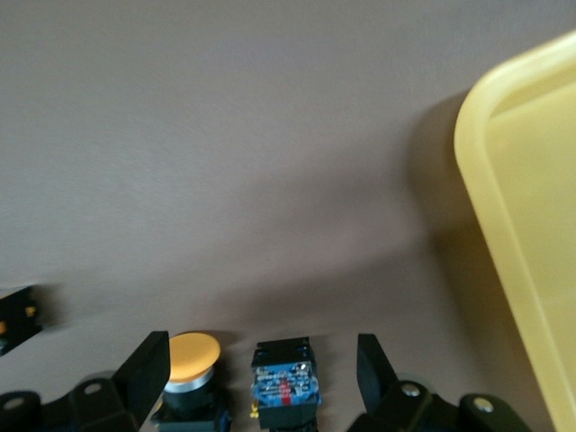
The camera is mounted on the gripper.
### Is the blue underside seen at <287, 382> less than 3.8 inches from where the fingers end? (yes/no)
Yes

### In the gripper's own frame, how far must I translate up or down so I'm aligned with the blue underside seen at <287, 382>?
1.3 inches down

